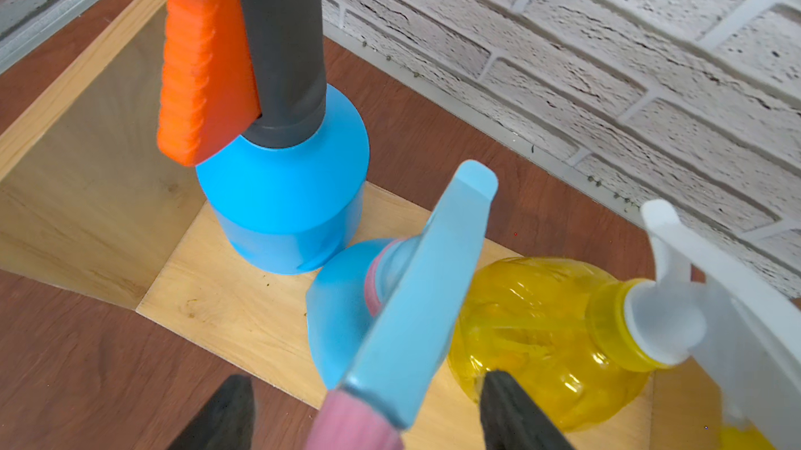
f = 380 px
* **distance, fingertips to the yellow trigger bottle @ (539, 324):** 4 inches
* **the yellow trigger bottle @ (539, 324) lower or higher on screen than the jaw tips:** higher
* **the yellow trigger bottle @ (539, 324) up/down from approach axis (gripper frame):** 2 inches down
